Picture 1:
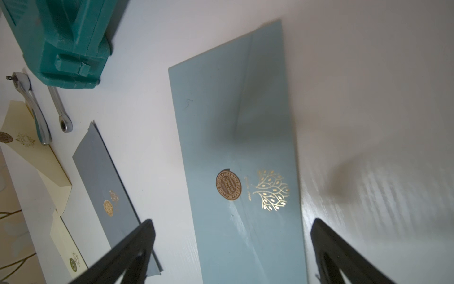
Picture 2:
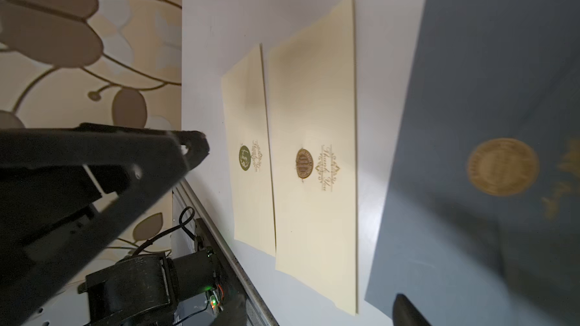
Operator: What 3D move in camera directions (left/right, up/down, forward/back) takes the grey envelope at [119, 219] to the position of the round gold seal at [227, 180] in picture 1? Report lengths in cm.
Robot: Right: 16.9 cm / up: 7.9 cm / back: 9.6 cm
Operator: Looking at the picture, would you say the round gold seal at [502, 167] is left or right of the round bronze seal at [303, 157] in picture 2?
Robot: Right
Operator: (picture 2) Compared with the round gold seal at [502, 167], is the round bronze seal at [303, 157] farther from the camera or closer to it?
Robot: Farther
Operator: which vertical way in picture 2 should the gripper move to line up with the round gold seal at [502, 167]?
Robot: Up
